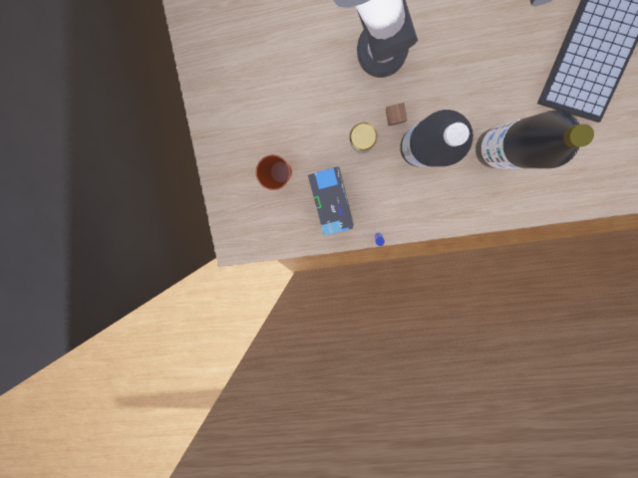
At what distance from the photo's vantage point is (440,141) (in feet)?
1.77

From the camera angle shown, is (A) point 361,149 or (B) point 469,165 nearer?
(A) point 361,149

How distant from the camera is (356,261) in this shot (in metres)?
1.82

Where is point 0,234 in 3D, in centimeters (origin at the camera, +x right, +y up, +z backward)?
(-40.1, 0.6, -46.3)

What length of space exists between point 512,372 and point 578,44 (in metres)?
0.68

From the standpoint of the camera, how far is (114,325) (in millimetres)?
2036

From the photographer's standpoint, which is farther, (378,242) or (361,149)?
(378,242)

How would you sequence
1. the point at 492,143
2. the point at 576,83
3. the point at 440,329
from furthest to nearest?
the point at 440,329 → the point at 576,83 → the point at 492,143

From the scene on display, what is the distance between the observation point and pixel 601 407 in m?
0.63

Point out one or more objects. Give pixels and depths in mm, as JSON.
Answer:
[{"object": "bottle", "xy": [533, 141], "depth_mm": 554}, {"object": "can", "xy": [363, 137], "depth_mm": 690}, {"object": "box", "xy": [331, 200], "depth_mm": 781}, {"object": "cube", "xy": [396, 114], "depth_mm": 768}]

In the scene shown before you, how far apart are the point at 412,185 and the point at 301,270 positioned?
111.2 centimetres

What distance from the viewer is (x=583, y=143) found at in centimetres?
49.2

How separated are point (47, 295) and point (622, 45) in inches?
43.31

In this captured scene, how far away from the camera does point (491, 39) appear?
75.6 centimetres

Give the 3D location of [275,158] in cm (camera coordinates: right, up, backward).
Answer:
(-9.4, 17.5, -80.1)

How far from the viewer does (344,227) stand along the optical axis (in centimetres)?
78.9

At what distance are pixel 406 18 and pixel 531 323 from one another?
0.79 metres

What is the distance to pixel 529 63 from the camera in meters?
0.76
